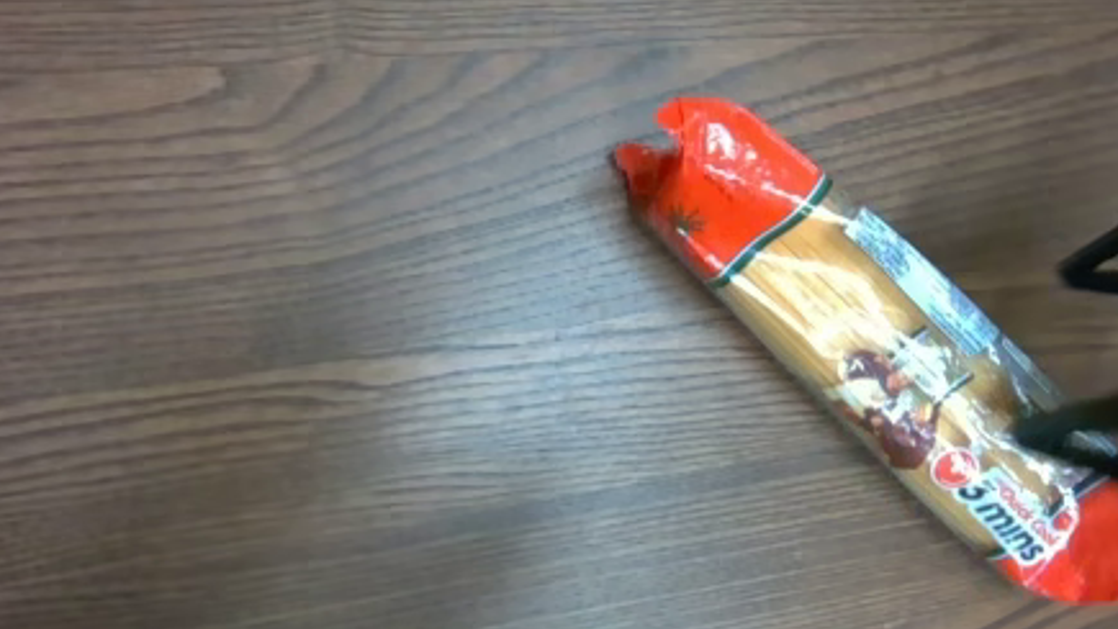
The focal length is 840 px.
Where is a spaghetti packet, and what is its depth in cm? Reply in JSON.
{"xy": [828, 286], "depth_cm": 34.8}
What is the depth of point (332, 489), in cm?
34.1
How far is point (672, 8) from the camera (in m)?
0.375
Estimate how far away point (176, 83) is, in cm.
32.6
